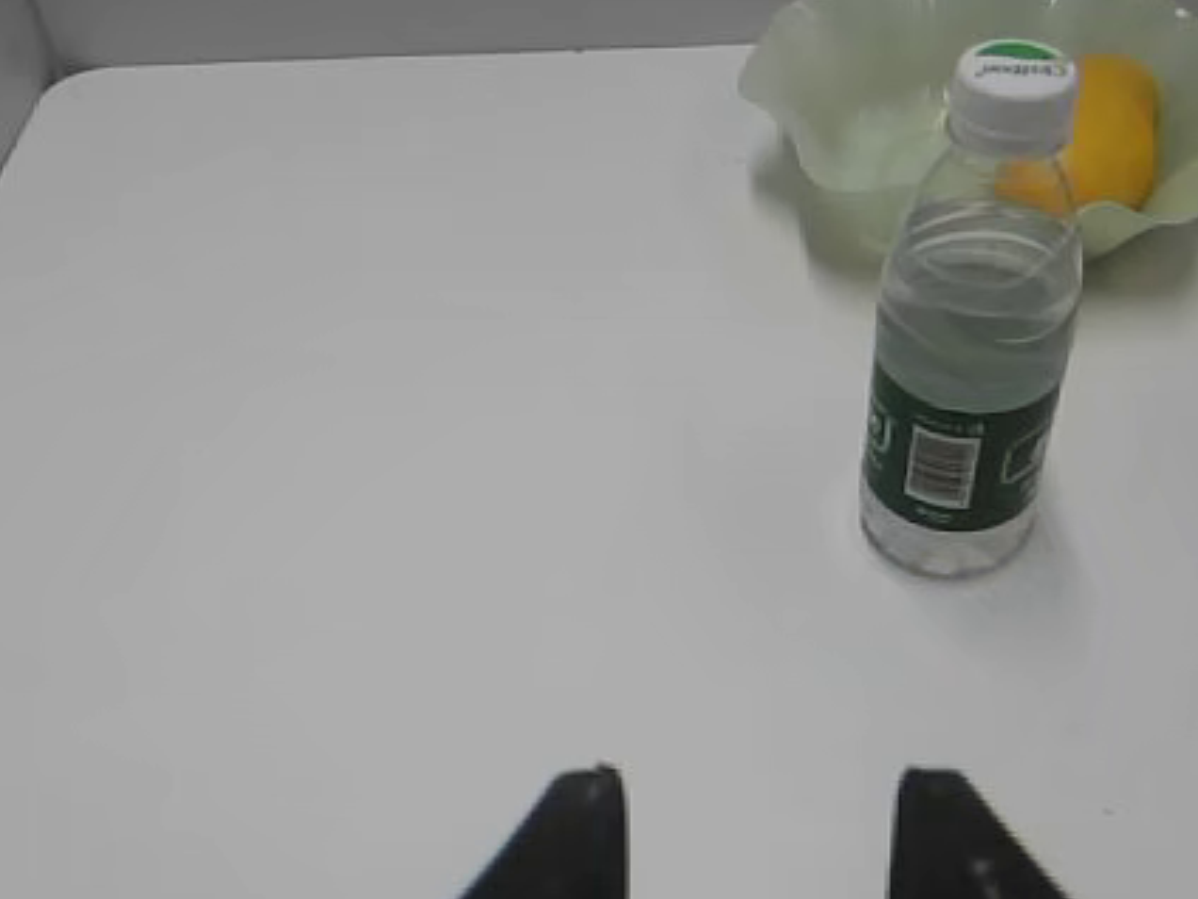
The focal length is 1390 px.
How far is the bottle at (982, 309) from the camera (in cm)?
39.2
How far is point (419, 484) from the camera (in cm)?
49.4
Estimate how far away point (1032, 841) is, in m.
0.395
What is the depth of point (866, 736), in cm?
42.0
